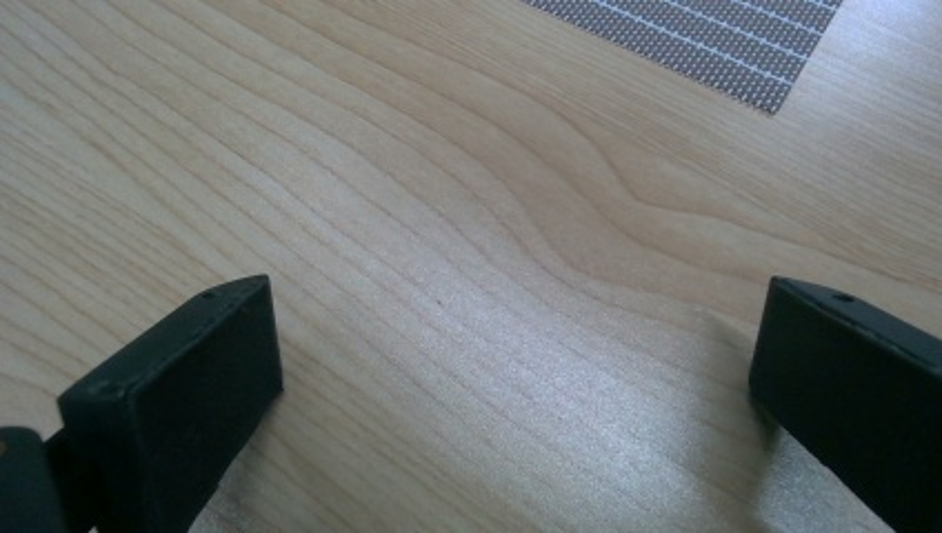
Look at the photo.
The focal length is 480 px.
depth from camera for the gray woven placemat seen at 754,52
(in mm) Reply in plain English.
Relative to the camera, the gray woven placemat seen at 754,52 sits at a depth of 137 mm.
